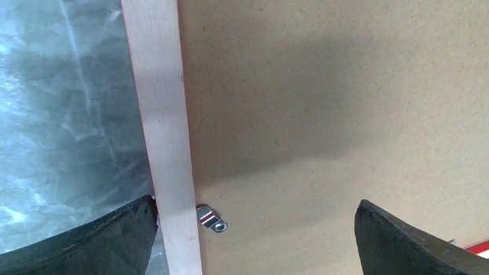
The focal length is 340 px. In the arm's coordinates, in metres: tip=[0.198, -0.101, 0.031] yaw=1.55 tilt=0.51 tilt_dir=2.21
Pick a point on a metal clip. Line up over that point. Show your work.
Metal clip: pixel (209, 217)
Where the gripper would land: (238, 175)
Error right in the picture ~ -0.018 m
Error up in the picture ~ -0.022 m
Picture right, in the arm's axes = (cos(yaw), sin(yaw)) = (cos(1.55), sin(1.55)) = (0.021, 1.000)
Picture up, in the arm's axes = (-sin(yaw), cos(yaw)) = (-1.000, 0.021)
Move = error right * picture right + error up * picture up = -0.018 * (0.021, 1.000) + (-0.022) * (-1.000, 0.021) = (0.022, -0.018) m
New position = tip + move = (0.198, -0.101) + (0.022, -0.018) = (0.220, -0.119) m
Length of the move = sqrt(0.022**2 + (-0.018)**2) = 0.028 m
Lined up before the move (within 0.02 m)? 0.028 >= 0.02, so no
